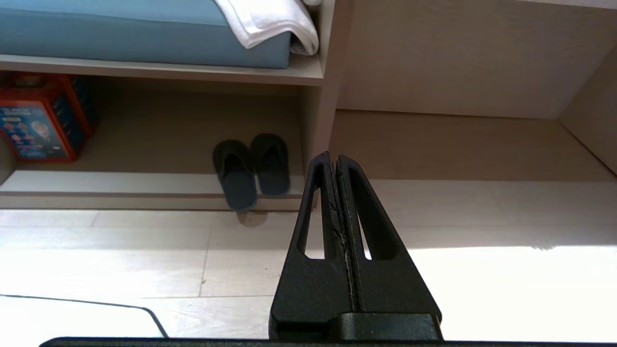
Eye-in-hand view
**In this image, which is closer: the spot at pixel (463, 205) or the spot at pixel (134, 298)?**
the spot at pixel (134, 298)

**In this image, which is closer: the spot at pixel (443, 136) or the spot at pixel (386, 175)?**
the spot at pixel (386, 175)

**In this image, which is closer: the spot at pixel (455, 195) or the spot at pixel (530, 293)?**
the spot at pixel (530, 293)

